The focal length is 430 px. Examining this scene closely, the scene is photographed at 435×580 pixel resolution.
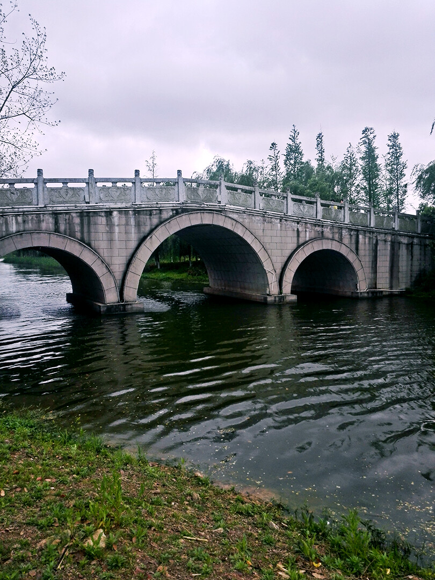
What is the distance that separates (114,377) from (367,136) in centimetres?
3422

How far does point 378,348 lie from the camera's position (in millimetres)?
10867

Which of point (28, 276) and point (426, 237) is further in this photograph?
point (28, 276)

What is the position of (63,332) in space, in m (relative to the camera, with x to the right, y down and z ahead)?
(-4.53, 1.24, 12.71)

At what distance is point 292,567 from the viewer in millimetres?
3250

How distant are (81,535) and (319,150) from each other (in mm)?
48910

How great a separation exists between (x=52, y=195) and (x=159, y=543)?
41.2ft

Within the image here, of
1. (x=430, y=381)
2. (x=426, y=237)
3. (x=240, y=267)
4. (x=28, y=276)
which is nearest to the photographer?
(x=430, y=381)

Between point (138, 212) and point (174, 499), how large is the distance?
40.5 feet

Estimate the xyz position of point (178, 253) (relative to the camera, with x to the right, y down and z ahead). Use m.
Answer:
(-3.28, -3.10, 36.50)

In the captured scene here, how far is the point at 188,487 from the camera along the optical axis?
445 cm

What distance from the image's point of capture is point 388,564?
11.0 feet

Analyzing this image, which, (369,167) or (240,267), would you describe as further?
(369,167)

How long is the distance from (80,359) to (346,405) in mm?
5923

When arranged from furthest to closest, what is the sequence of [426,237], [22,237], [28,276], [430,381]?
[28,276] > [426,237] > [22,237] > [430,381]

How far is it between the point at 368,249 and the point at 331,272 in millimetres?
2206

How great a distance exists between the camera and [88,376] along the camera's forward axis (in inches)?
334

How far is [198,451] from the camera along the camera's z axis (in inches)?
214

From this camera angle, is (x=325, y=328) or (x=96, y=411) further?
(x=325, y=328)

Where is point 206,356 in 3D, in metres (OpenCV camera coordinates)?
(-0.26, 1.55, 10.09)

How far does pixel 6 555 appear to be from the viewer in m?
2.98

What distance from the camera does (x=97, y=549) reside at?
3.08m

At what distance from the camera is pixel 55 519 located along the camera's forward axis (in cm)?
348
